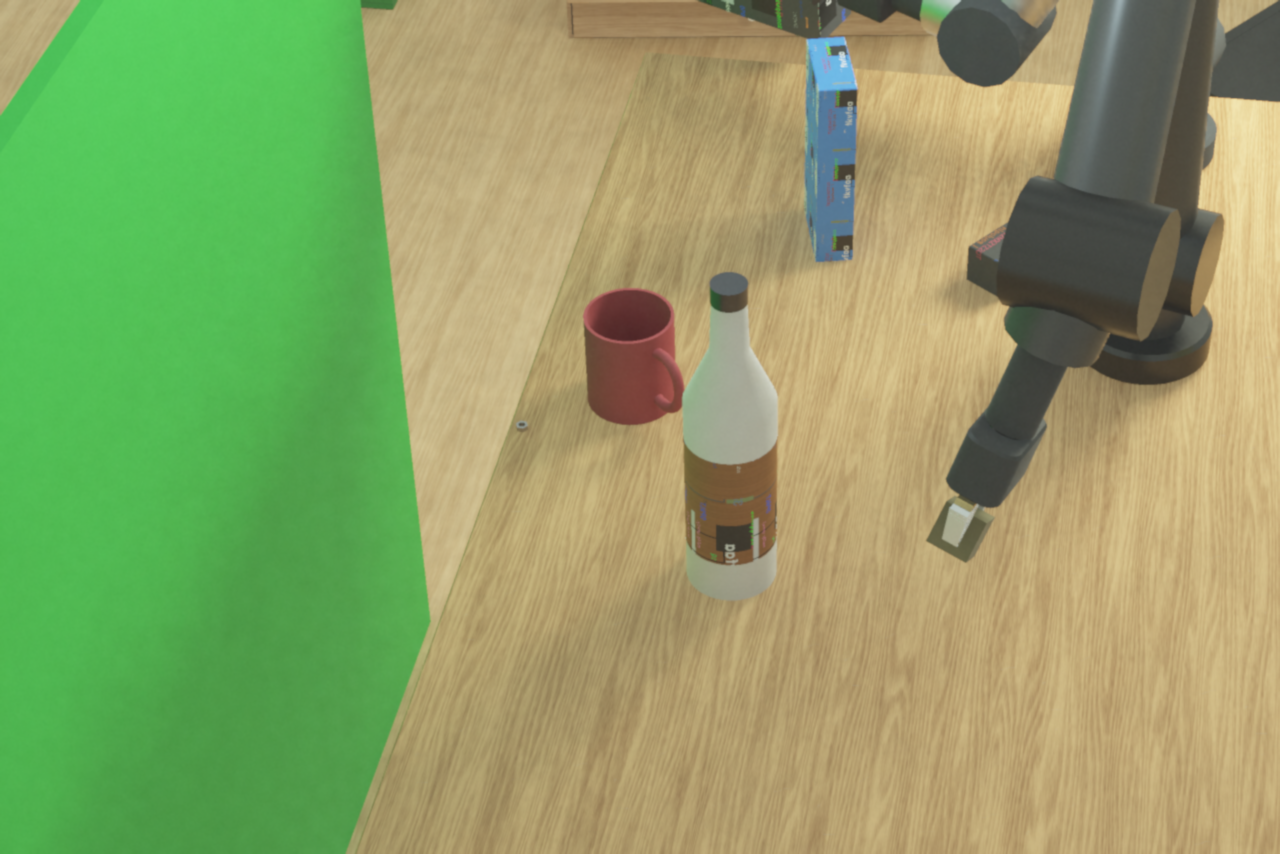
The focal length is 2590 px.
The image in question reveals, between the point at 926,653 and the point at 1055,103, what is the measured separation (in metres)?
0.831

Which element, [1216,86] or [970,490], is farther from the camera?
[1216,86]

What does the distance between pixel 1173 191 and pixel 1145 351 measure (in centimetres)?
17.0

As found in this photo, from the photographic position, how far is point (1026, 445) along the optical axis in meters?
1.887

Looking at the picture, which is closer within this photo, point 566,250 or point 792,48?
point 566,250

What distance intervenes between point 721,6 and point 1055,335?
1.083 metres

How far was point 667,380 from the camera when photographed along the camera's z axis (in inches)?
91.26

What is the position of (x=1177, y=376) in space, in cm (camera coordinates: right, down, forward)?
(48.8, -4.6, 234.5)

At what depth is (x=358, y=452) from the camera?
9.960 feet

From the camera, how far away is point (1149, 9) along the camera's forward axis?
1.859m

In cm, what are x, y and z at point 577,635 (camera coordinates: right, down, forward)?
(-5.1, 17.1, 212.6)

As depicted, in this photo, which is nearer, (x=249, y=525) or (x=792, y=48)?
(x=249, y=525)

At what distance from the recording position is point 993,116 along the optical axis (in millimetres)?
2695

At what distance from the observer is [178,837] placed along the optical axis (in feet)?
8.336

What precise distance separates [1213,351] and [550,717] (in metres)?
0.748

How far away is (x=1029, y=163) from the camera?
2627mm

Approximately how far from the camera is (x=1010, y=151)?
264.5 centimetres

